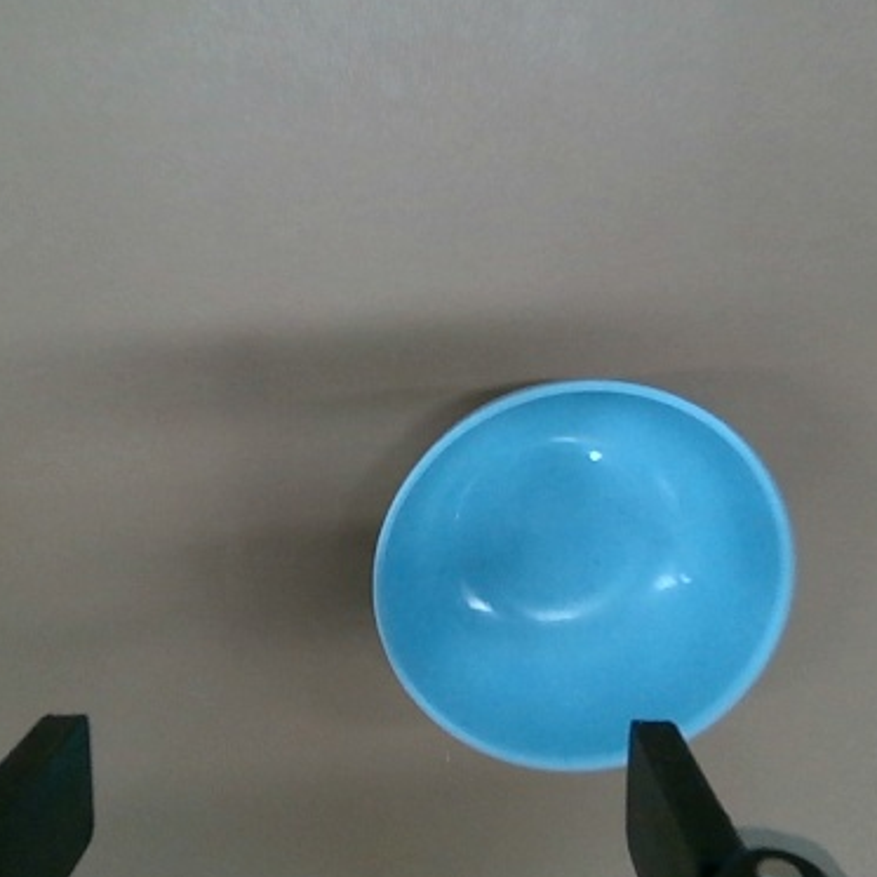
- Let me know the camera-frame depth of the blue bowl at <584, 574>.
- approximately 34.3 cm
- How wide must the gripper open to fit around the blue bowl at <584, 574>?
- approximately 13.8 cm
